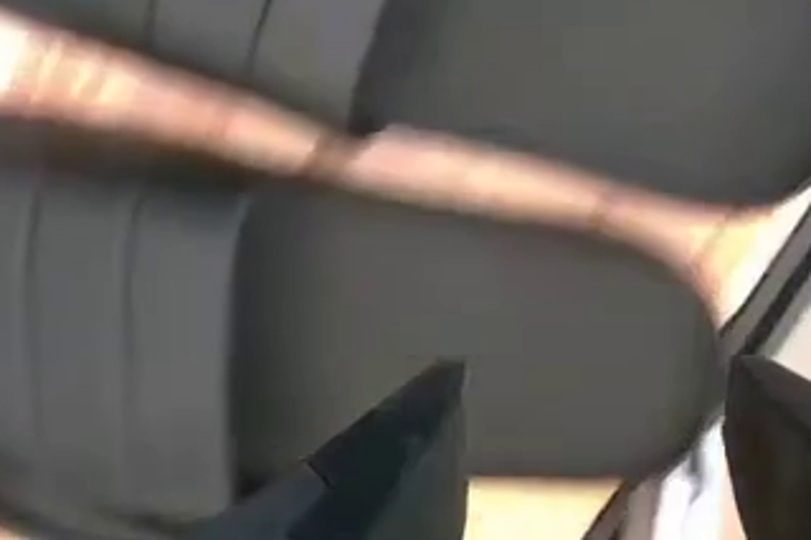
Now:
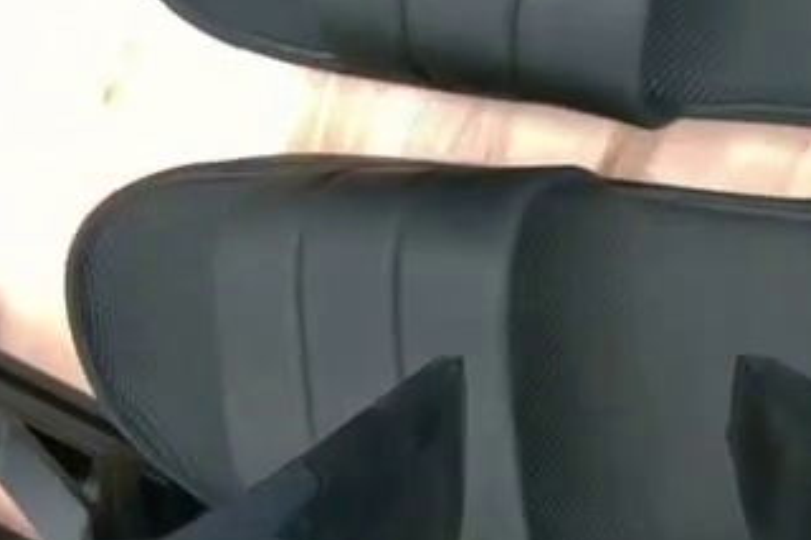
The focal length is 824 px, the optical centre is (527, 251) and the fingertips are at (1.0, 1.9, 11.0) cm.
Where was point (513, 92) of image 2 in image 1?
[239, 83]
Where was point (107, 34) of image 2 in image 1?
out of view
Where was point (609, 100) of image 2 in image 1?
[324, 108]
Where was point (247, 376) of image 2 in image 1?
out of view
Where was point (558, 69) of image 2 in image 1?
[282, 93]
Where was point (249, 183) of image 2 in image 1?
out of view
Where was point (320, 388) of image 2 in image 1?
[48, 359]
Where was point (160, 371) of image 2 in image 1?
out of view
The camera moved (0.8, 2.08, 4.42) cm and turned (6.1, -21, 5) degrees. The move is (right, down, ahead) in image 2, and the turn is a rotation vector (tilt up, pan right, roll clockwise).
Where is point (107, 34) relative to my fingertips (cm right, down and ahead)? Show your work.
In image 1: out of view, so can't triangulate
Depth: about 22.2 cm
Right of the camera = (x - centre x) * depth / focal length = (107 - 527) * 22.2 / 824 = -11.3 cm
Down from the camera = (y - centre y) * depth / focal length = (34 - 251) * 22.2 / 824 = -5.8 cm
Offset = (right, down, depth) - fingertips = (-11.3, -5.8, 22.2) - (1.0, 1.9, 11.0) = (-12.3, -7.7, 11.2) cm
Between the fingers? no
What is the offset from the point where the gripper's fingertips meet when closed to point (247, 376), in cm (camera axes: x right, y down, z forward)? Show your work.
In image 1: out of view, so can't triangulate
Depth: about 17.4 cm
Right of the camera = (x - centre x) * depth / focal length = (247 - 527) * 17.4 / 824 = -5.9 cm
Down from the camera = (y - centre y) * depth / focal length = (376 - 251) * 17.4 / 824 = 2.6 cm
Offset = (right, down, depth) - fingertips = (-5.9, 2.6, 17.4) - (1.0, 1.9, 11.0) = (-6.9, 0.7, 6.4) cm
Between the fingers? no
